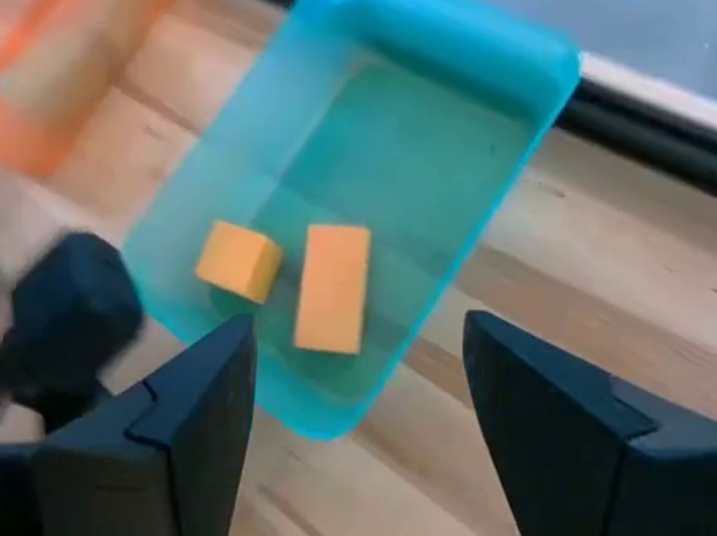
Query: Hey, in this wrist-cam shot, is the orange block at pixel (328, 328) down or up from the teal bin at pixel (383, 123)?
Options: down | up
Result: down
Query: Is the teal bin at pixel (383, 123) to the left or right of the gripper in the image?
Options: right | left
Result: right
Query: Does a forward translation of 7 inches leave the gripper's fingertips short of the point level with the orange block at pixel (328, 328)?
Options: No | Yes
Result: No
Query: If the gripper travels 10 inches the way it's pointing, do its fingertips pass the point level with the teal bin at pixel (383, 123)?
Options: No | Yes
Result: Yes
